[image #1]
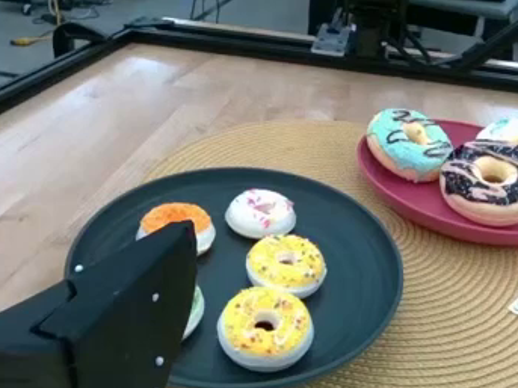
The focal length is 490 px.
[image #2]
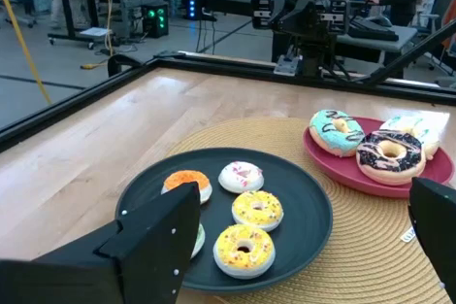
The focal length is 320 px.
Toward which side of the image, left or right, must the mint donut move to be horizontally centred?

left

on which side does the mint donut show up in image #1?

right

